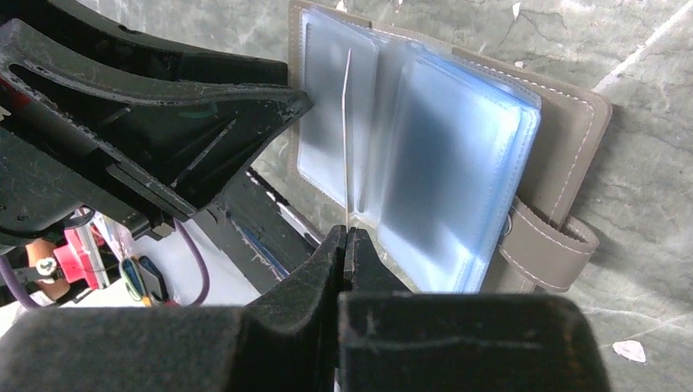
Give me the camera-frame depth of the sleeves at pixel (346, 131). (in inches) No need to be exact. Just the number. 8
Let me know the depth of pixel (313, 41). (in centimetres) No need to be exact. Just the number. 19
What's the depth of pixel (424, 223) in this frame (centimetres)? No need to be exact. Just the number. 17
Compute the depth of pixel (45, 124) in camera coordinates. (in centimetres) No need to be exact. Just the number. 15
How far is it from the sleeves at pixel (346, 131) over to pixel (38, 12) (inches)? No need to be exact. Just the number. 5
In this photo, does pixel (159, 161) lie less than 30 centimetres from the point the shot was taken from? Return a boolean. True
